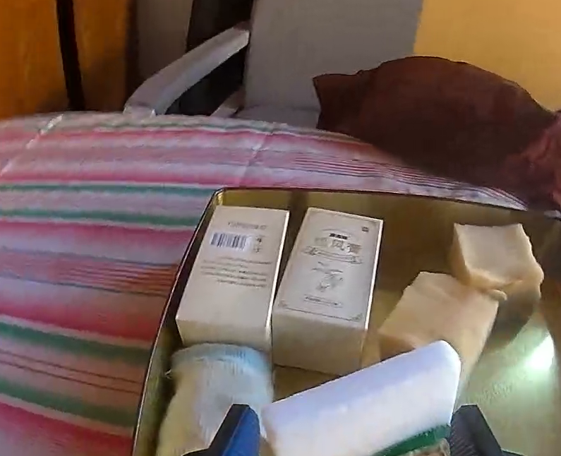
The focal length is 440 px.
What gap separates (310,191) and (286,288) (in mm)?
98

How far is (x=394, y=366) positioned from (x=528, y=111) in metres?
0.320

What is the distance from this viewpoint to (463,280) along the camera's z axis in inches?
10.00

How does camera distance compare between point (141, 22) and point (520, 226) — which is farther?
point (141, 22)

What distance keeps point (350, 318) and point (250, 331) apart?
53 mm

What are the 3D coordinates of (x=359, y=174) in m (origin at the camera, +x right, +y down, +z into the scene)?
(0.077, -0.054, 0.429)

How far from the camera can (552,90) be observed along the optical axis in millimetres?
812

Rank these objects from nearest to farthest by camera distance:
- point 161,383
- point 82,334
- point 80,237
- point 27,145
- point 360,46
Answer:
1. point 161,383
2. point 82,334
3. point 80,237
4. point 27,145
5. point 360,46

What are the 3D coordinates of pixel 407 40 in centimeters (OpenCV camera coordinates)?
(26.0, -42.4, 87.3)

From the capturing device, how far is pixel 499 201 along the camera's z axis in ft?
1.323

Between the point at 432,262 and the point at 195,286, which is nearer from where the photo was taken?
the point at 195,286

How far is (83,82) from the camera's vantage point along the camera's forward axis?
1082 millimetres

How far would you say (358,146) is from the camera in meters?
0.476

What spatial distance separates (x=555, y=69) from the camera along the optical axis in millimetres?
791

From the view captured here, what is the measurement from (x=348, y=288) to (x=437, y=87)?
311mm

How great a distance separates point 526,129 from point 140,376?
390mm

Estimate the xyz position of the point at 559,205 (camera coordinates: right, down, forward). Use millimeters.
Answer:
(292, -34, 394)

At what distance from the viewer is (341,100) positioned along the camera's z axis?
0.650m

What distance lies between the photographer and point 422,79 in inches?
18.52

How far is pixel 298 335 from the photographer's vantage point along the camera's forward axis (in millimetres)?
228

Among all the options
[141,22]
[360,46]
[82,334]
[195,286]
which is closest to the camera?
[195,286]

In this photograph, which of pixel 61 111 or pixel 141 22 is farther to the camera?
pixel 141 22

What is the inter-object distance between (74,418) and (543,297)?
0.350 metres
